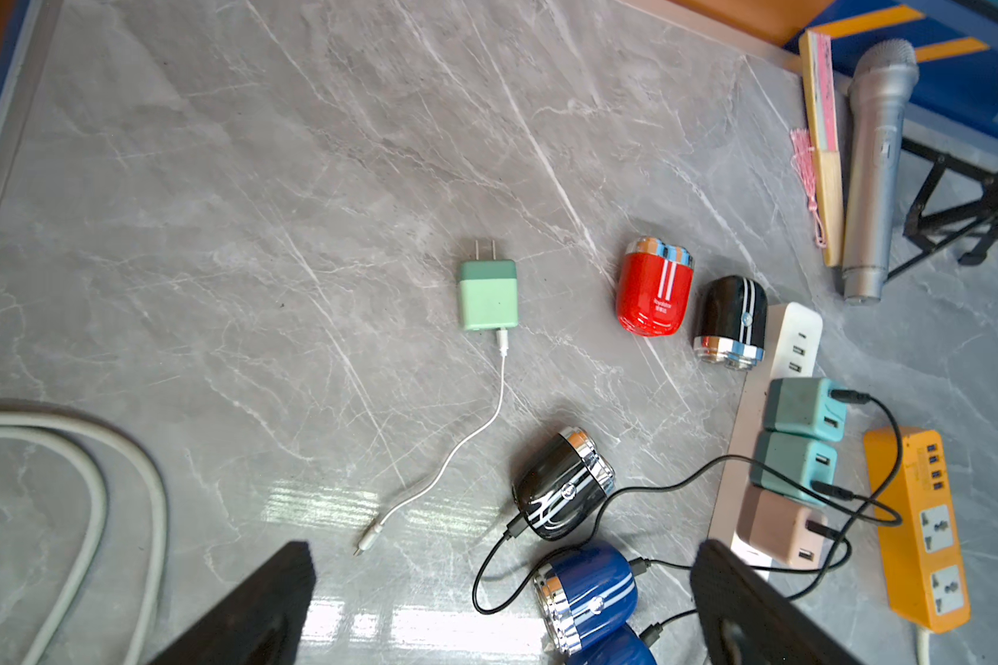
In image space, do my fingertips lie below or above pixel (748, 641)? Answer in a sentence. The fingertips appear above pixel (748, 641) in the frame.
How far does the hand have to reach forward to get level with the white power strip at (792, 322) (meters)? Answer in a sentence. Along the gripper's pointing direction, the white power strip at (792, 322) lies ahead of the fingertips by 0.244 meters.
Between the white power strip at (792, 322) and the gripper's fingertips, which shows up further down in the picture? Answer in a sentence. The gripper's fingertips are further down in the picture.
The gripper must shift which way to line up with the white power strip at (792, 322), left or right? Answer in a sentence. From the hand's current position, the white power strip at (792, 322) is to the right.
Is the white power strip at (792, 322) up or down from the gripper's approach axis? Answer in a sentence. To aim directly at the white power strip at (792, 322), the end effector must shift, in its own frame, down.
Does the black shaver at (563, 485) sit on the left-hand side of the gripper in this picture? No
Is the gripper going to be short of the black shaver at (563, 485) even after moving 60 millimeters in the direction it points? Yes
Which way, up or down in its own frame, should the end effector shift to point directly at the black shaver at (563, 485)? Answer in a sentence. In gripper coordinates, pointing straight at the black shaver at (563, 485) requires the gripper to move down.
